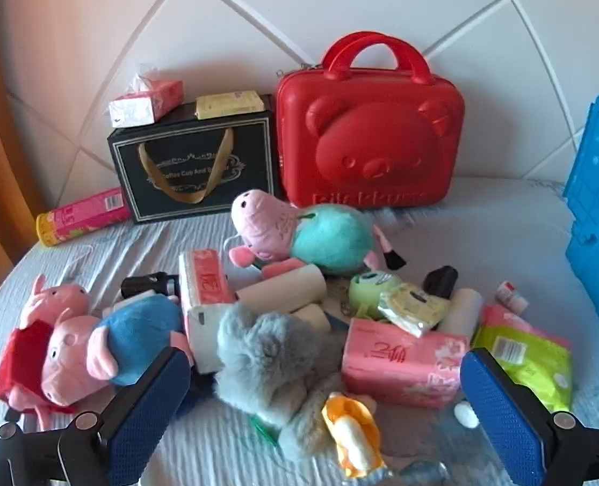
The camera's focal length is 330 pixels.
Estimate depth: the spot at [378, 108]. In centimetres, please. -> 43.8 cm from the camera.
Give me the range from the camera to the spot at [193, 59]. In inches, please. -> The spot at [193, 59] sits about 20.4 in away.
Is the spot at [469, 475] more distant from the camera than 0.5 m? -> no
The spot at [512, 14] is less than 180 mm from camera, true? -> no
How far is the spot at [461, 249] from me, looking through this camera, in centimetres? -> Looks like 50.4 cm.
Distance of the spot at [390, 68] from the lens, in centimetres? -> The depth is 52.3 cm.
